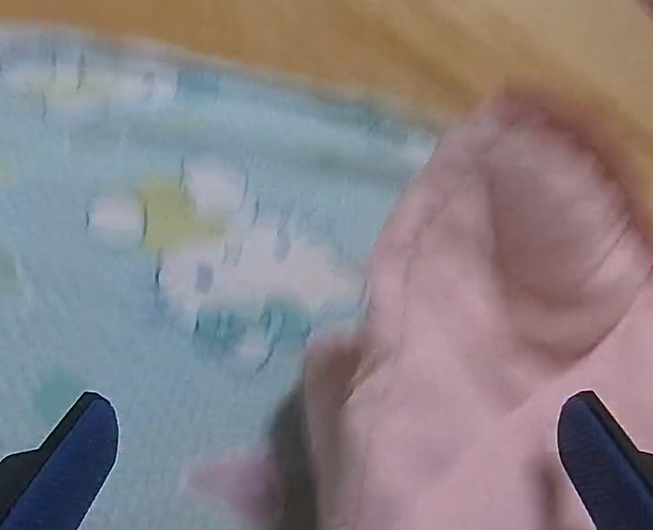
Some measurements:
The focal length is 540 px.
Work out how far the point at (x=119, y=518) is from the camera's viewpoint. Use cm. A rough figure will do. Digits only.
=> 16
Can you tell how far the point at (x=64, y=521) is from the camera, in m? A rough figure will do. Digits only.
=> 0.08
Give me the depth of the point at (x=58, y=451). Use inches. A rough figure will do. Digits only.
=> 3
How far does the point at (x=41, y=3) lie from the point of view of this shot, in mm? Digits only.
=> 346
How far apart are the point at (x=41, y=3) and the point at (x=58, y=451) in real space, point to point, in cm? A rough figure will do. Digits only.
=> 39
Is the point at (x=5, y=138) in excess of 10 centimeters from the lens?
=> yes
